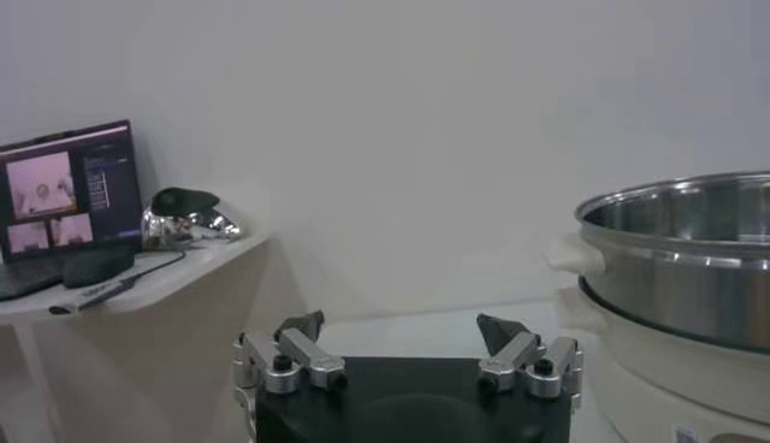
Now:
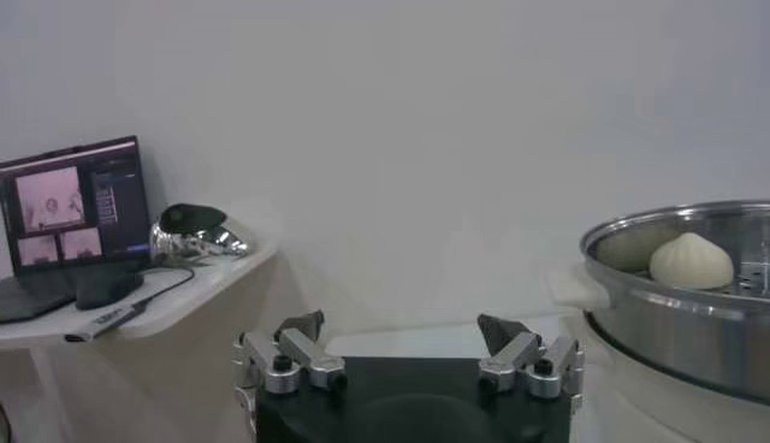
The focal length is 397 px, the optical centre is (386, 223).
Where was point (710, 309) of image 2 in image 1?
[708, 260]
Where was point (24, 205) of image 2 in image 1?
[15, 191]
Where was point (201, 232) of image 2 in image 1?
[194, 215]
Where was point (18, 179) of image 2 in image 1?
[9, 165]
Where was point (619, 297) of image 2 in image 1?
[614, 259]
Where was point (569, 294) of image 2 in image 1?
[564, 258]
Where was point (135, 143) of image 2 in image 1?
[127, 128]
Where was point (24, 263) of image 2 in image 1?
[14, 250]
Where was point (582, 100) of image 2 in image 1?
[578, 82]
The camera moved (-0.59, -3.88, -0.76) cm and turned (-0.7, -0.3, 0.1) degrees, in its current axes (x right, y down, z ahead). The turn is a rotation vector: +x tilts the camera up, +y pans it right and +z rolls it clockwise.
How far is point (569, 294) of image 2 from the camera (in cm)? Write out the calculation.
Same point in image 1: (564, 258)
Lens distortion: small
With the camera's turn undone = (564, 258) rotated by (0.7, 0.3, -0.1) degrees = (566, 253)
Shift in y = 253 − 294 = -41 px
Pixels from centre = 253 − 223 = 30 px
Depth = (focal length × move down − pixels from centre × move ahead) ÷ shift = (397 × (-3.88) − 30 × (-0.76)) ÷ (-41) = (-1540.36 − (-22.8)) ÷ (-41) = -1517.56 ÷ (-41) = 37.0 cm
